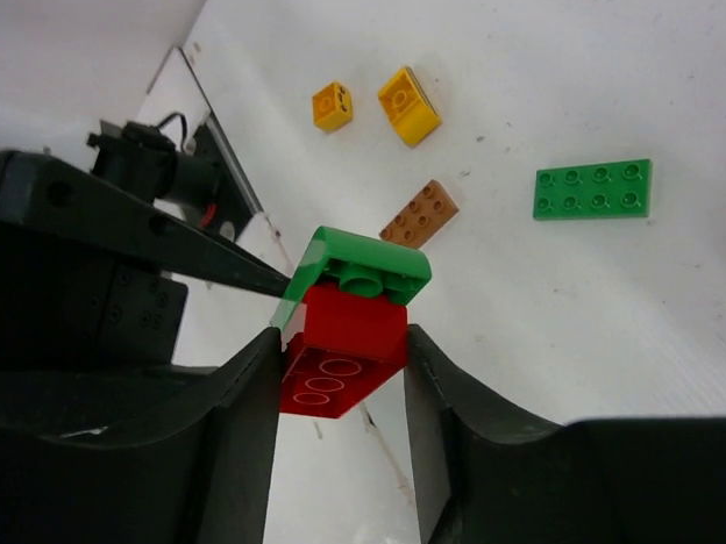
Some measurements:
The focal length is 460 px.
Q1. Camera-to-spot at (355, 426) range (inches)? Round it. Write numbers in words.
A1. fifteen inches

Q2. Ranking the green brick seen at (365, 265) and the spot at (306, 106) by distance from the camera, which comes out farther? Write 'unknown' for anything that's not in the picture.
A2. the spot at (306, 106)

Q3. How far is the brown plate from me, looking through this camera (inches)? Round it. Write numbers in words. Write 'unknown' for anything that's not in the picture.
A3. fourteen inches

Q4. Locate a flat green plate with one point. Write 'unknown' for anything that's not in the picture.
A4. (592, 190)

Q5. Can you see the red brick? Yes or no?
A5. yes

